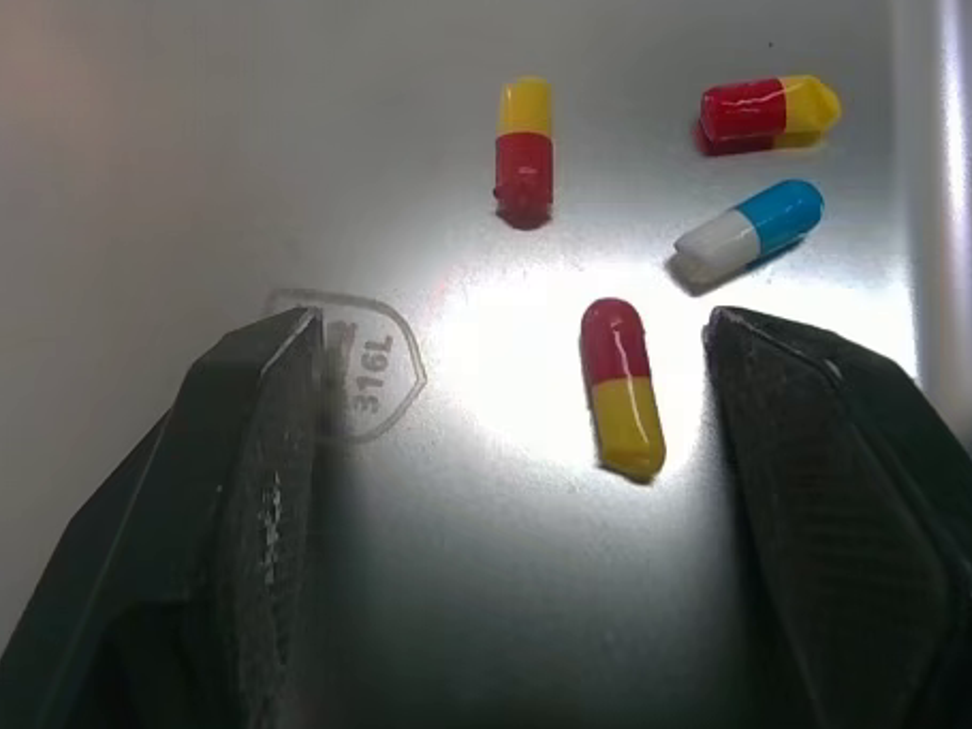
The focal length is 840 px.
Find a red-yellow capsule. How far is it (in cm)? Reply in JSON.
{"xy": [618, 373], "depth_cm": 9.9}
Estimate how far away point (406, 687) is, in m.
0.093
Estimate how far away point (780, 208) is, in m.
0.104
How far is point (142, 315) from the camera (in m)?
0.115
